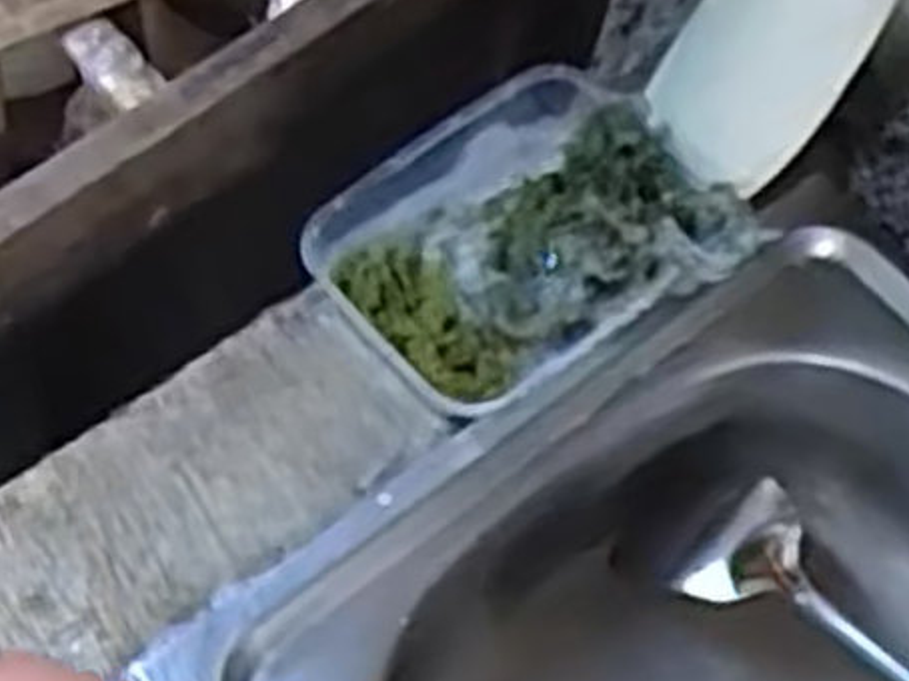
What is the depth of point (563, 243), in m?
0.679
